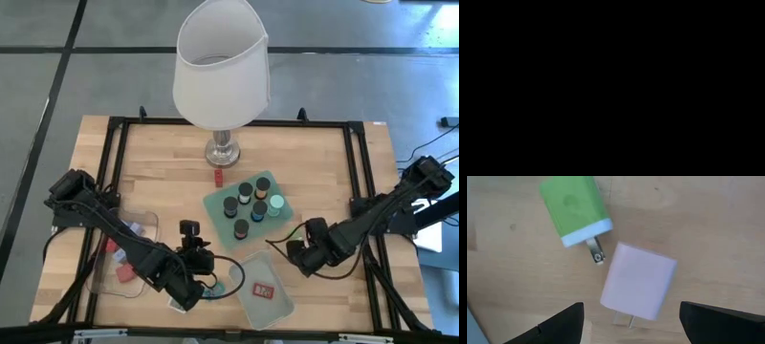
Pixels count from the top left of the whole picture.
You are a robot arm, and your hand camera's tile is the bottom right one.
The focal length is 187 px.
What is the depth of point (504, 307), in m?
0.159
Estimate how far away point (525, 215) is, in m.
0.138
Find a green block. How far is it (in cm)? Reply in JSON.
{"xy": [574, 207], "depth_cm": 10.5}
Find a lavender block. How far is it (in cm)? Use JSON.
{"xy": [640, 287], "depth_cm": 12.0}
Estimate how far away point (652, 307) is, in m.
0.123
